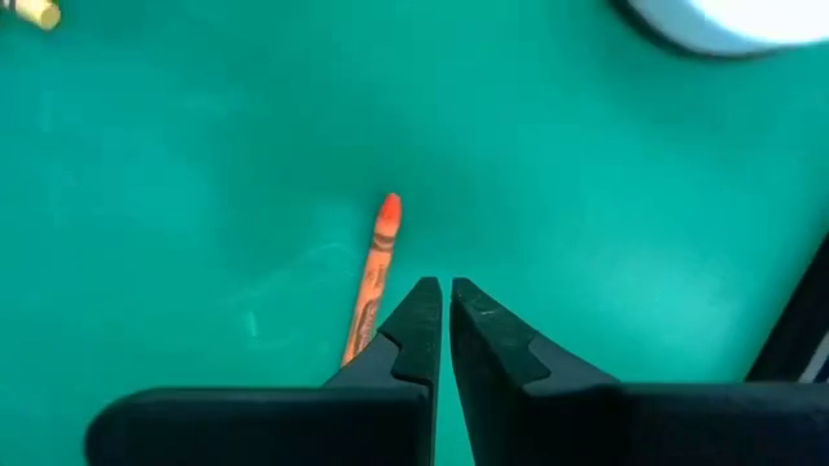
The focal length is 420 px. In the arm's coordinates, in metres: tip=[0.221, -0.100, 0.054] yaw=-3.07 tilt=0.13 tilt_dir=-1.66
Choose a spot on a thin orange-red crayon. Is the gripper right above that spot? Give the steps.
Thin orange-red crayon: pixel (373, 275)
Spot straight below the gripper: (435, 242)
Error right in the picture ≈ -0.024 m
Error up in the picture ≈ -0.011 m
Picture right, in the arm's axes = (cos(yaw), sin(yaw)) = (cos(-3.07), sin(-3.07)) = (-0.997, -0.072)
Picture up, in the arm's axes = (-sin(yaw), cos(yaw)) = (0.072, -0.997)
Move = error right × picture right + error up × picture up = -0.024 × (-0.997, -0.072) + (-0.011) × (0.072, -0.997) = (0.023, 0.013) m
New position = tip + move = (0.221, -0.100) + (0.023, 0.013) = (0.244, -0.087) m
Length of the move = √(0.023² + 0.013²) = 0.026 m
Lined up (within 0.02 m)? 0.026 ≥ 0.02, so no
